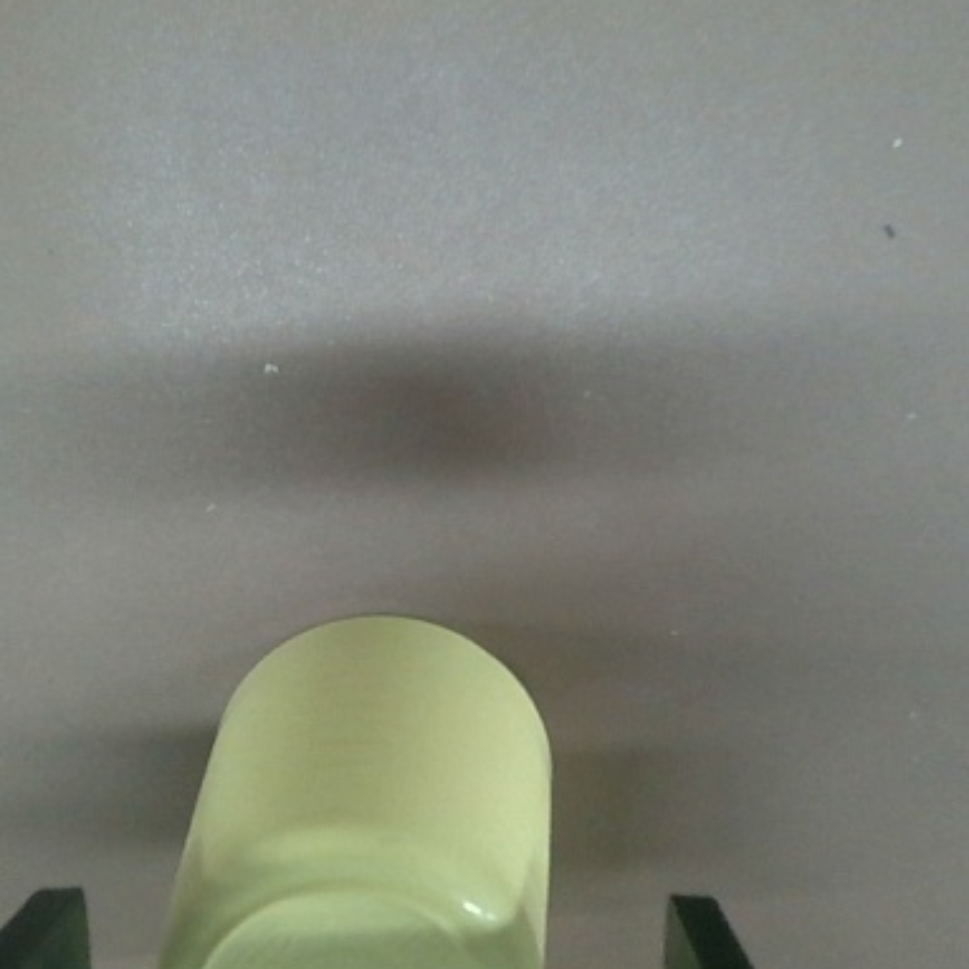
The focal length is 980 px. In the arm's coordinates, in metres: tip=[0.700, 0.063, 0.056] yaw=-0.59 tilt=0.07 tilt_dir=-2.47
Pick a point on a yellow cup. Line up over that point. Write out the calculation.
Yellow cup: at (368, 929)
Where the gripper would land: (387, 919)
Gap right in the image ≈ -0.001 m
Gap up in the image ≈ 0.015 m
Image right, in the arm's axes = (cos(yaw), sin(yaw)) = (cos(-0.59), sin(-0.59)) = (0.831, -0.556)
Image up, in the arm's axes = (-sin(yaw), cos(yaw)) = (0.556, 0.831)
Move = gap right * image right + gap up * image up = -0.001 * (0.831, -0.556) + 0.015 * (0.556, 0.831) = (0.008, 0.013) m
New position = tip + move = (0.700, 0.063) + (0.008, 0.013) = (0.708, 0.076) m
Length of the move = sqrt(0.008^2 + 0.013^2) = 0.015 m
Lined up before moving (within 0.02 m)? 0.015 < 0.02, so yes
